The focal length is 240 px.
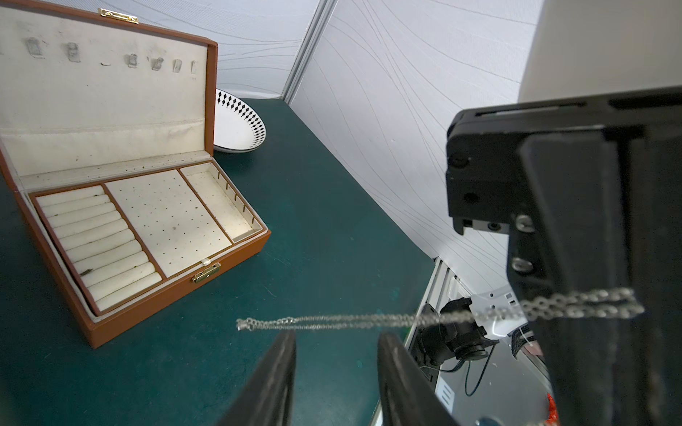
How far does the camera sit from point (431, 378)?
47.6 cm

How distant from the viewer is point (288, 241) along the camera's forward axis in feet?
1.607

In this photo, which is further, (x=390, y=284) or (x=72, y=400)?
(x=390, y=284)

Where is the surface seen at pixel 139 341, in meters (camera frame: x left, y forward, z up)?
(0.235, 0.285, -0.141)

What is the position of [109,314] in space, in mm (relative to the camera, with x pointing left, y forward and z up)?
(229, 241, -95)

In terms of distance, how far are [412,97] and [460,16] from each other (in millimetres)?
189

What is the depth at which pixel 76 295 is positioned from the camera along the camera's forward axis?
236mm

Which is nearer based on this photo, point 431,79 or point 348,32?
point 431,79

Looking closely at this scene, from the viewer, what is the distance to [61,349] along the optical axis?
24.9 cm

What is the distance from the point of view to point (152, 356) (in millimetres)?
283

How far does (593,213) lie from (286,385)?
106 mm

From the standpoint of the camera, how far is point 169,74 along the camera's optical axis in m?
0.328

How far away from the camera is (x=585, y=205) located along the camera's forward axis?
0.233ft

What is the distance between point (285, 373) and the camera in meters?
0.080

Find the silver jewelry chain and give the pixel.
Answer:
[334,320]

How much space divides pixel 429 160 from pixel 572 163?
0.650 m

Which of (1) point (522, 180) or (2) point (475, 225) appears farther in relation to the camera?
(2) point (475, 225)

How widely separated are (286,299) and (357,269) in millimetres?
187

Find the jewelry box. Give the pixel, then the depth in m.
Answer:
(174, 283), 0.289 m
